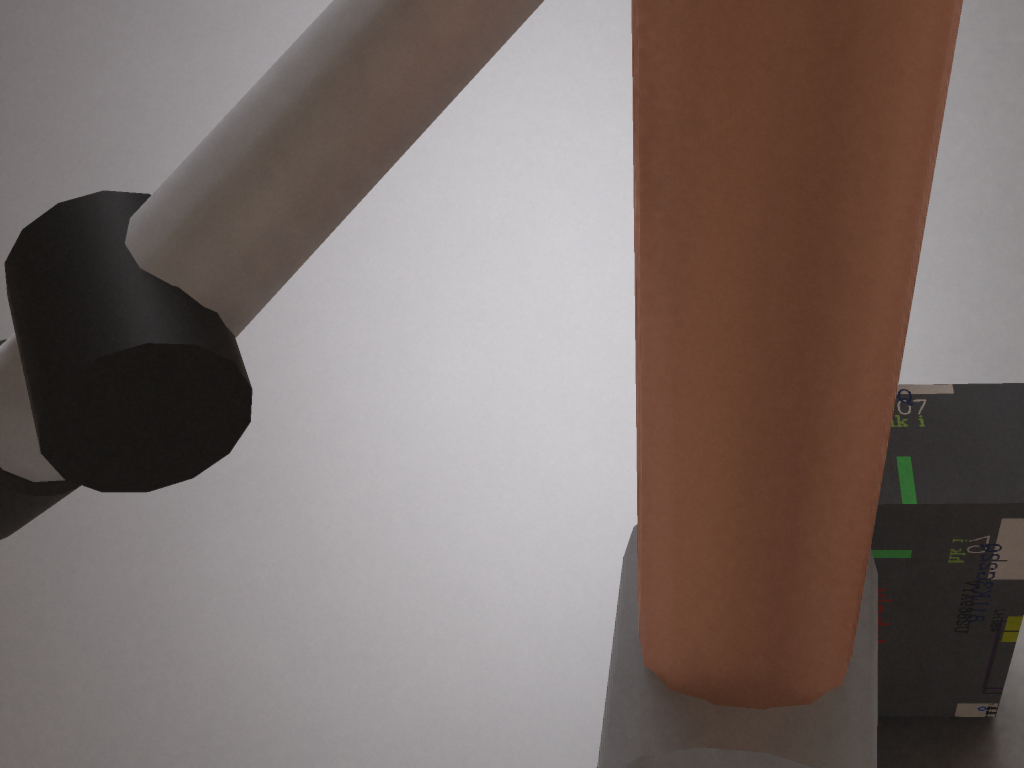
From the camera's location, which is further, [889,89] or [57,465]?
[57,465]

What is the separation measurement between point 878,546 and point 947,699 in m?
0.131

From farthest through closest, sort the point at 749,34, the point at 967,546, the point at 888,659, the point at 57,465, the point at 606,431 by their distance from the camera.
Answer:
the point at 606,431
the point at 888,659
the point at 967,546
the point at 57,465
the point at 749,34

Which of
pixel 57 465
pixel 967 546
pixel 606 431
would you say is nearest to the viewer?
pixel 57 465

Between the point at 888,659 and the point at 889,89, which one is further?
the point at 888,659

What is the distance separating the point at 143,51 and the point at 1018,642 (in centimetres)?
71.7

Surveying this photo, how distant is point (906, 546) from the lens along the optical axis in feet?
2.293

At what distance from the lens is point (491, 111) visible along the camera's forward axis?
3.659 feet

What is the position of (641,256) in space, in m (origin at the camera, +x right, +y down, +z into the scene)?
(0.035, -0.034, 0.458)

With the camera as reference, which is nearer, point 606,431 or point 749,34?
point 749,34

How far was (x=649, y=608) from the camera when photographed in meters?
0.584

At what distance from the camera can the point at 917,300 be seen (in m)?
0.977

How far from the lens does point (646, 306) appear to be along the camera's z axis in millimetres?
470

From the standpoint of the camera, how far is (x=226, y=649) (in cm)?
85.8

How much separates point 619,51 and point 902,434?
516 millimetres

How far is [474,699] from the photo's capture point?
2.717 feet

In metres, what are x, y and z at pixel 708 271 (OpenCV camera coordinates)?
(0.050, -0.029, 0.434)

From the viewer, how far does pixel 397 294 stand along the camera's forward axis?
1012mm

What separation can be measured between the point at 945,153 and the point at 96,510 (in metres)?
0.556

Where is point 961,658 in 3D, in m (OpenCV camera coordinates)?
(0.202, 0.124, 0.762)

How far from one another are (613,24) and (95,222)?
69.3cm

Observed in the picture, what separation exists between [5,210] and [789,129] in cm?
80.2

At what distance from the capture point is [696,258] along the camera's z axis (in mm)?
433
